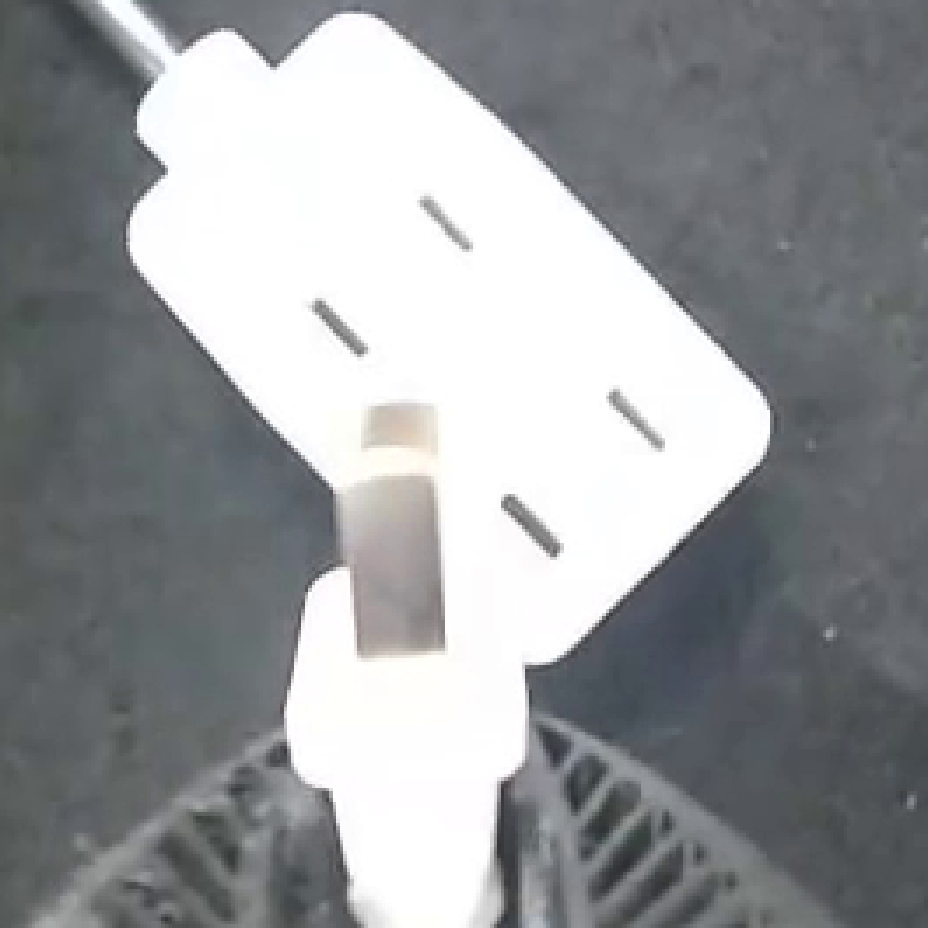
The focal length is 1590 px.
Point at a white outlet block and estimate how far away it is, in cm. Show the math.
Location: (351, 229)
Endpoints: (175, 62), (668, 554)
Size in the image = √((668 − 175)² + (554 − 62)²) = 697 px
Real size ≈ 5.4 cm
Depth = focal length × real size / size in the image = 1590 × 5.4 / 697 = 12.3 cm
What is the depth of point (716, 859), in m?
0.108
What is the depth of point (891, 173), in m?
0.145
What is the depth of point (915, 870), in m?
0.145
